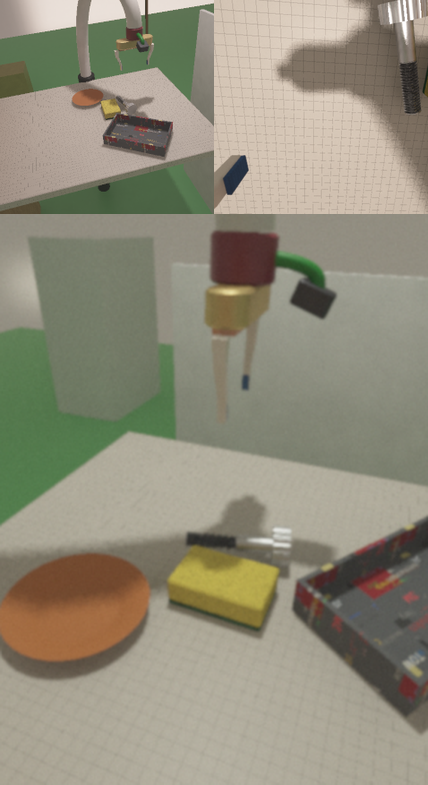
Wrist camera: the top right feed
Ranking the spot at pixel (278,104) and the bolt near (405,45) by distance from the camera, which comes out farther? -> Looks like the spot at pixel (278,104).
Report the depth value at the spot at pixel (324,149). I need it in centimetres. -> It's about 31.2cm away.
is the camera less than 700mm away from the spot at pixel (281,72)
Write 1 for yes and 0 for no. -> 1
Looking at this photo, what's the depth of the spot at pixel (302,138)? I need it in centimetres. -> About 30.9cm.
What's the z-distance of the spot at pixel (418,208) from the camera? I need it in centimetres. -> 33.5cm from the camera.
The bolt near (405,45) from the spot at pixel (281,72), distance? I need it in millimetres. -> It's about 145mm.
